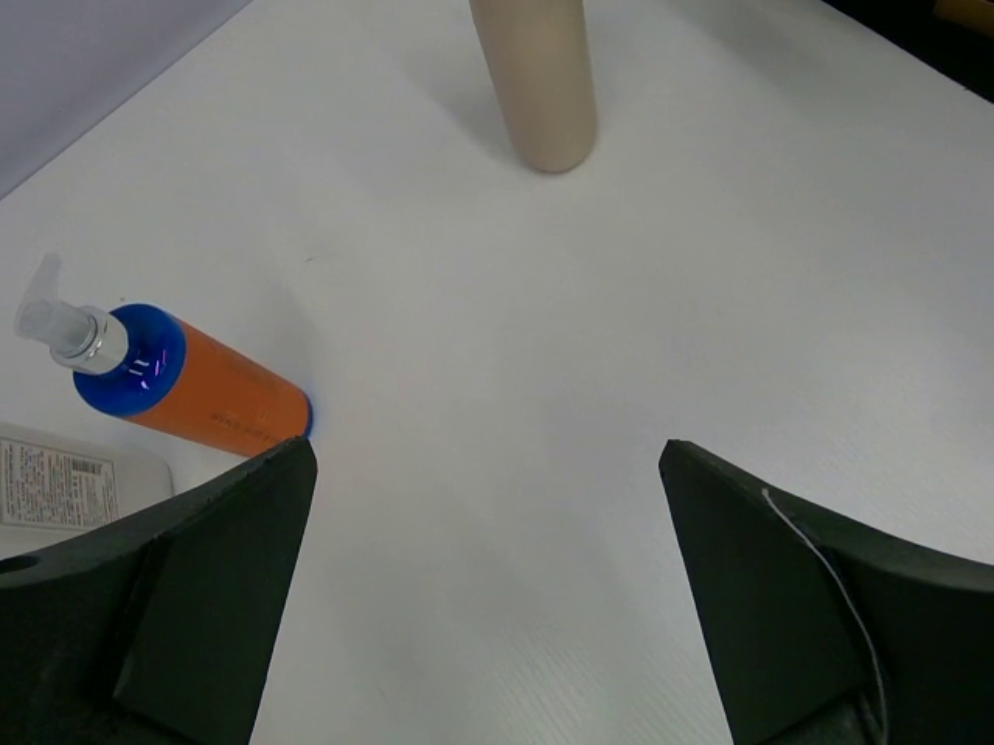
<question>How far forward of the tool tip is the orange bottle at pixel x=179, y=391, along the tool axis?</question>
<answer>Looks like 9.8cm.</answer>
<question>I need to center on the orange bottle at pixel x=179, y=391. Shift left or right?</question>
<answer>Left.</answer>
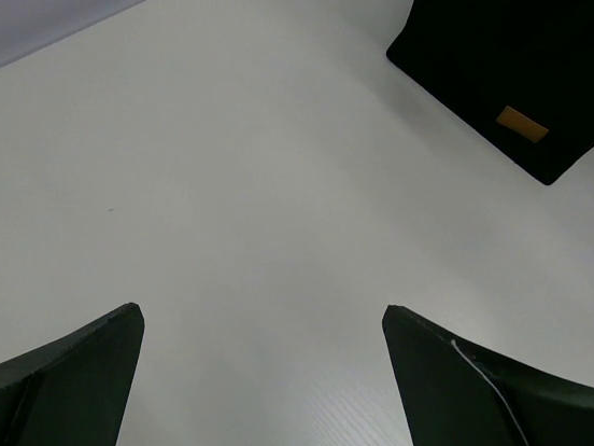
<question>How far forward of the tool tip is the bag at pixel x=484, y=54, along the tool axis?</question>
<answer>Looks like 35.6cm.</answer>
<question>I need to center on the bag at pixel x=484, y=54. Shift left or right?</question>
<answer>Right.</answer>
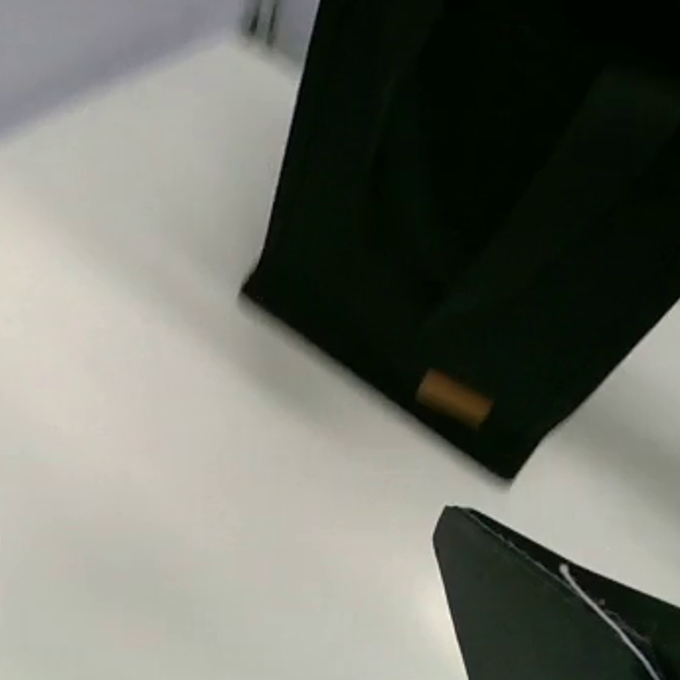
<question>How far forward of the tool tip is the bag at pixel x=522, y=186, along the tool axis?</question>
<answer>Looks like 26.0cm.</answer>
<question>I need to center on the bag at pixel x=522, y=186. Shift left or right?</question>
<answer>Right.</answer>
